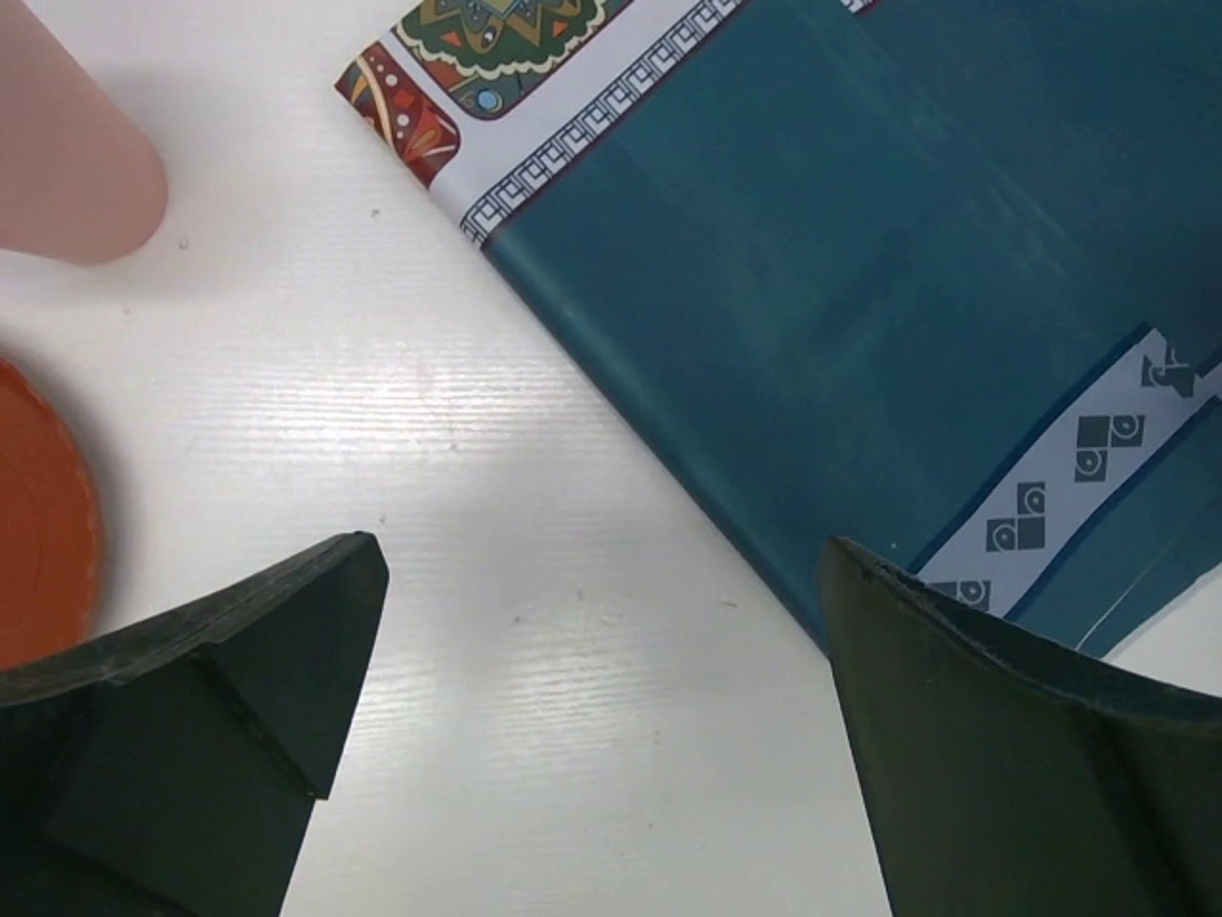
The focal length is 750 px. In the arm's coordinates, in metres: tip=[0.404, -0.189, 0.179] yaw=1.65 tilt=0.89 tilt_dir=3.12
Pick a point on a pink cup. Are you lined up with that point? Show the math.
Pink cup: at (83, 176)
Spot straight below the gripper: (563, 502)
Gap right in the picture ≈ -0.154 m
Gap up in the picture ≈ 0.106 m
Picture right, in the arm's axes = (cos(yaw), sin(yaw)) = (cos(1.65), sin(1.65)) = (-0.079, 0.997)
Picture up, in the arm's axes = (-sin(yaw), cos(yaw)) = (-0.997, -0.079)
Move = gap right × picture right + gap up × picture up = -0.154 × (-0.079, 0.997) + 0.106 × (-0.997, -0.079) = (-0.094, -0.162) m
Goal = tip + move = (0.404, -0.189) + (-0.094, -0.162) = (0.310, -0.351) m
Distance to move = √((-0.094)² + (-0.162)²) = 0.187 m
Lined up (within 0.02 m)? 0.187 ≥ 0.02, so no
